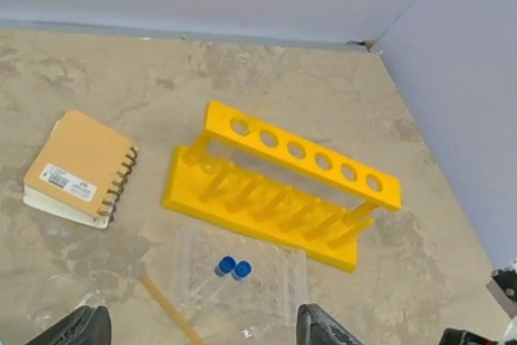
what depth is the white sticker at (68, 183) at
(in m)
About 0.51 metres from the camera.
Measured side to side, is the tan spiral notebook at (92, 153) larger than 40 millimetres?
yes
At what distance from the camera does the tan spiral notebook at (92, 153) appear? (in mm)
About 537 millimetres from the camera.
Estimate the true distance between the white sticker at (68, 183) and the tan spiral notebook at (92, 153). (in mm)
It's about 43 millimetres.
